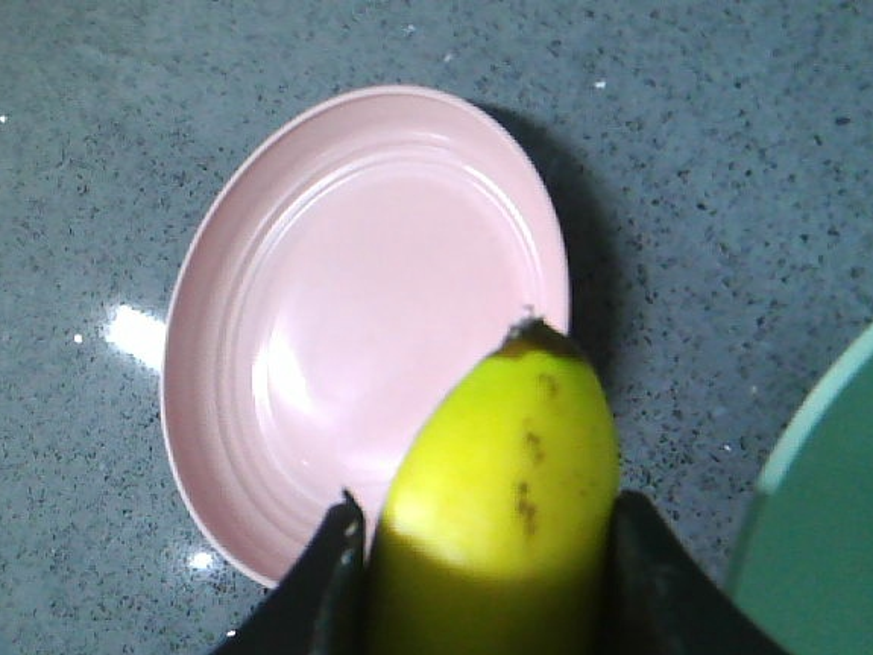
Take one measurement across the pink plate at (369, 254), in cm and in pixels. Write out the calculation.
Actual span ≈ 19.3 cm
Edges: (176, 478), (510, 138)
Apparent span = √((510 − 176)² + (478 − 138)²) = 477 px
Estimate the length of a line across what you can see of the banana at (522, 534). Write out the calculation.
Actual span ≈ 3.0 cm
Edges: (382, 514), (602, 546)
Apparent span = √((602 − 382)² + (546 − 514)²) = 222 px
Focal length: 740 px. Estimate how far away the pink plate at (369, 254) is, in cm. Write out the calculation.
Depth = focal length × actual span ÷ apparent span = 740 × 19.3 ÷ 477 = 29.9 cm
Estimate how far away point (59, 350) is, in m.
0.422
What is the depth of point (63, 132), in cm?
47.1
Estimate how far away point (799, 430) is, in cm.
13.5
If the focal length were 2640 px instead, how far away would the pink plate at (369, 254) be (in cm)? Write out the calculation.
Depth = focal length × actual span ÷ apparent span = 2640 × 19.3 ÷ 477 = 106.8 cm
